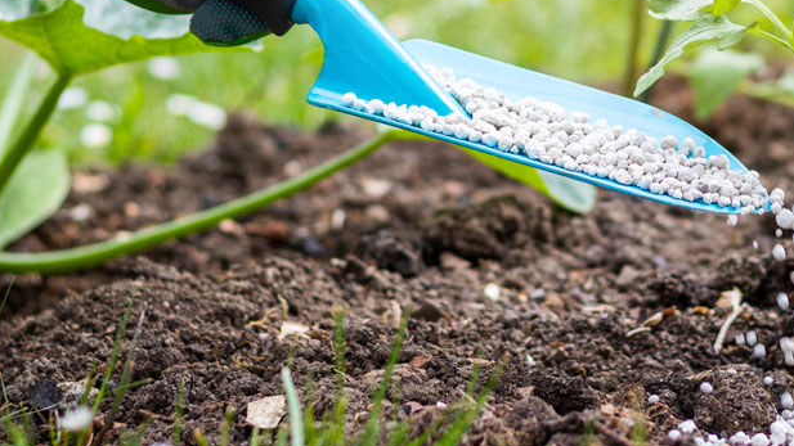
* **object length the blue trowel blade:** 17 cm
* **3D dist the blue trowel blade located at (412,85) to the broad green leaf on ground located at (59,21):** 14 cm
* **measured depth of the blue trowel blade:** 56 cm
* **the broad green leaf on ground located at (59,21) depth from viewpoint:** 58 cm
